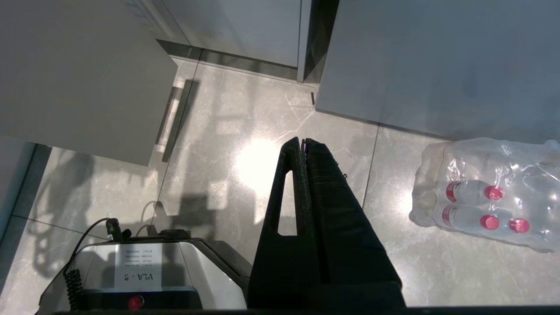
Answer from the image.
Does the spot at pixel 404,75 lie beyond 78 cm of the camera? Answer in JSON. Answer: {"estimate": false}
Which has the larger depth value, the spot at pixel 361,125 or the spot at pixel 197,19? Answer in JSON. Answer: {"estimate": "spot at pixel 361,125"}
Please tell me whether the spot at pixel 141,49 or the spot at pixel 432,190 is farther from the camera. Answer in JSON. Answer: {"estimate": "spot at pixel 432,190"}
